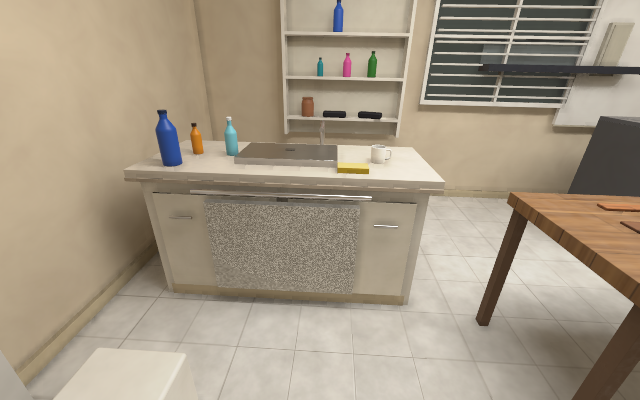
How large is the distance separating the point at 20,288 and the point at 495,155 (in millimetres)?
3805

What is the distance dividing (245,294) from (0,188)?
1.22m

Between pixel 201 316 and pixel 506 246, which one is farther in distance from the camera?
pixel 201 316

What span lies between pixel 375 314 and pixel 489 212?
77.40 inches

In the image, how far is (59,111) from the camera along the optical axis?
1.38 meters

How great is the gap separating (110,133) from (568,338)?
2.88 meters

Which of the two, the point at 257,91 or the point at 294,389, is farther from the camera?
the point at 257,91

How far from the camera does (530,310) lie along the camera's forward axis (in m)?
1.71

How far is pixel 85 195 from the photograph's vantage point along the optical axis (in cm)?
154.9

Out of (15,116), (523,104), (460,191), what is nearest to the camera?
(15,116)

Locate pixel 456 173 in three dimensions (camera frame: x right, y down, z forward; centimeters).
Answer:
(153.6, -29.8, 316.0)

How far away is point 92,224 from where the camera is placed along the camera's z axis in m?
1.60

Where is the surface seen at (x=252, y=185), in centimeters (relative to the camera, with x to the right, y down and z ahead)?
(-33.7, -7.2, 140.2)

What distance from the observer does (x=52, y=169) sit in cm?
136.1

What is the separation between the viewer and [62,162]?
1410 millimetres

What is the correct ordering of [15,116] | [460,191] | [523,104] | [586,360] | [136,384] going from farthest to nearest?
[460,191] → [523,104] → [586,360] → [15,116] → [136,384]

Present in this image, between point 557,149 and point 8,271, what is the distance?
4.33 metres

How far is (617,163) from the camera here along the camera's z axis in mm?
2189

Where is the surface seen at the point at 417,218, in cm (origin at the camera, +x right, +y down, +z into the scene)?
(51.2, 9.7, 147.3)

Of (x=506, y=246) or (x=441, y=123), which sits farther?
(x=441, y=123)

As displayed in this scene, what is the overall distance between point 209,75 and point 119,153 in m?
1.47

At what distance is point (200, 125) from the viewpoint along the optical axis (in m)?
2.84

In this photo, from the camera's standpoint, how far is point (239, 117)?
303.1cm
